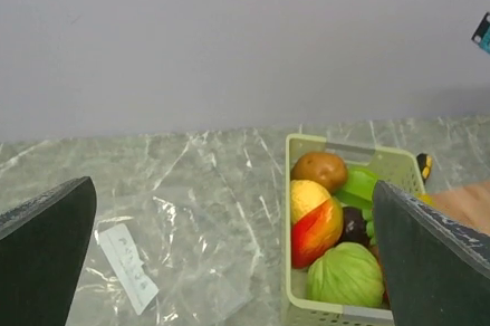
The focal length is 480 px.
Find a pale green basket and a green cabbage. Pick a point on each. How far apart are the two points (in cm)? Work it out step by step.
Pale green basket: at (307, 315), depth: about 56.0 cm
Green cabbage: at (343, 276), depth: about 57.2 cm
Gap in the image plane: about 6.1 cm
Depth gap = 57.2 - 56.0 = 1.2 cm
Total distance = sqrt(gap in the image plane^2 + depth gap^2) = sqrt(6.1^2 + 1.2^2) = 6.2 cm
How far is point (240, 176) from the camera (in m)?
0.79
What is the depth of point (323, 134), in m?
0.90
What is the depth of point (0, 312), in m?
0.09
